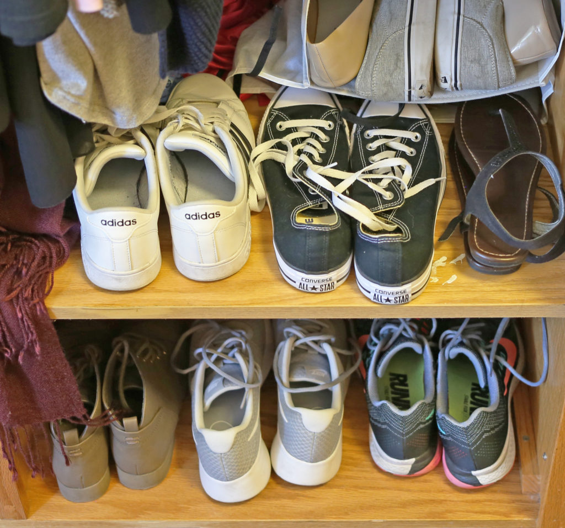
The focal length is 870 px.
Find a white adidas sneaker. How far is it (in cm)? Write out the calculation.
Location: (207, 176)
Edges: (202, 73), (212, 280)
Apparent size = sqrt((212 - 202)**2 + (280 - 73)**2) = 207 px
Real size ~ 21.4 cm
Distance = focal length * real size / apparent size = 870 * 21.4 / 207 = 89.9 cm
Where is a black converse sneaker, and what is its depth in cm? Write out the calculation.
Location: (298, 195)
Edges: (295, 88), (315, 291)
Apparent size = sqrt((315 - 295)**2 + (291 - 88)**2) = 204 px
Real size ~ 21.9 cm
Distance = focal length * real size / apparent size = 870 * 21.9 / 204 = 93.4 cm
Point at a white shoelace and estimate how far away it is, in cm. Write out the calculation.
Location: (373, 172)
Edges: (334, 204), (420, 138)
Apparent size = sqrt((420 - 334)**2 + (204 - 138)**2) = 108 px
Real size ~ 11.5 cm
Distance = focal length * real size / apparent size = 870 * 11.5 / 108 = 92.6 cm
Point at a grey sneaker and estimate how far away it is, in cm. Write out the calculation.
Location: (229, 404)
Edges: (226, 321), (233, 501)
Apparent size = sqrt((233 - 226)**2 + (501 - 321)**2) = 180 px
Real size ~ 21.4 cm
Distance = focal length * real size / apparent size = 870 * 21.4 / 180 = 103.4 cm
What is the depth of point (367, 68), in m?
0.984
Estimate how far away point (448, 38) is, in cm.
95.7
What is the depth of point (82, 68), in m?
0.764
